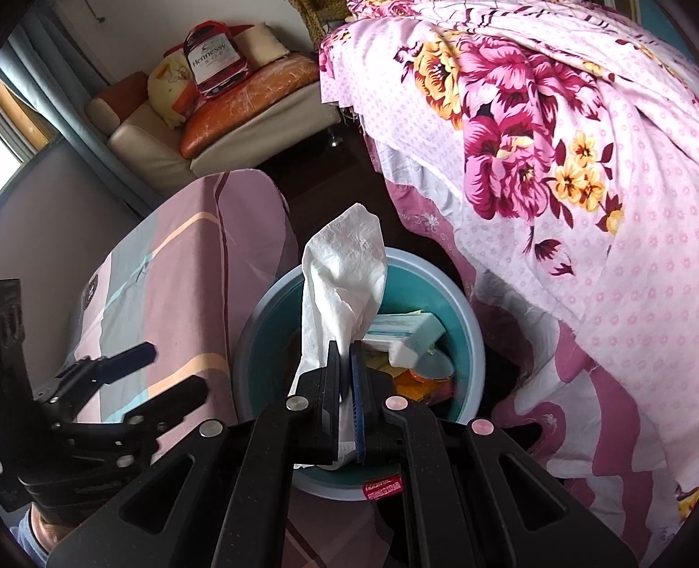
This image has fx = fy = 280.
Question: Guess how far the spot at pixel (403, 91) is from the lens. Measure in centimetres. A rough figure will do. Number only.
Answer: 28

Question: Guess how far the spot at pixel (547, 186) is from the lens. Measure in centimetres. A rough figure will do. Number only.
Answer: 15

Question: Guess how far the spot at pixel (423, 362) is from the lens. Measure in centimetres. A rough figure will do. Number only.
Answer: 28

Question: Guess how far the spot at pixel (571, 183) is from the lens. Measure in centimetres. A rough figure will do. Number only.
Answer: 13

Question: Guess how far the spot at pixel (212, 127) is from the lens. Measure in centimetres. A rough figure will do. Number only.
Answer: 84

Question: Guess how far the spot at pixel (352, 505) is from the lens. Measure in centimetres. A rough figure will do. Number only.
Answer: 25

